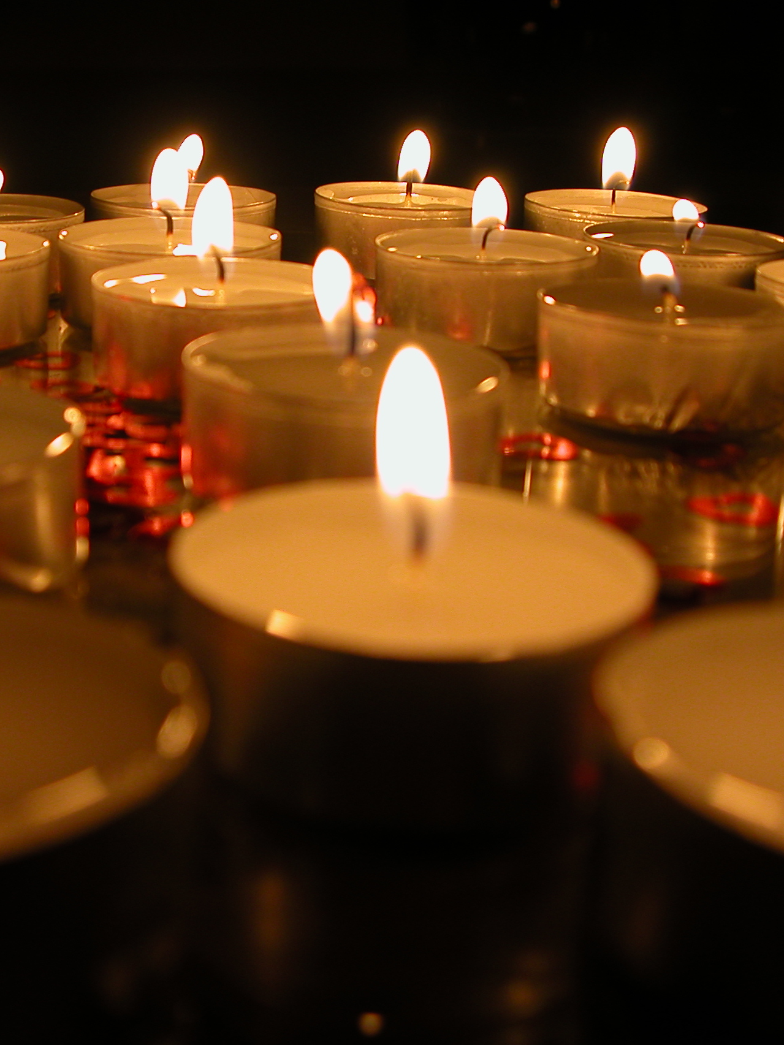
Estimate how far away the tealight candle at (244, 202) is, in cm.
32.8
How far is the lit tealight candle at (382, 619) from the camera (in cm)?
12.8
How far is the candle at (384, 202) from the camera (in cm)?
33.0
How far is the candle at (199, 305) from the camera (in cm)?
25.1
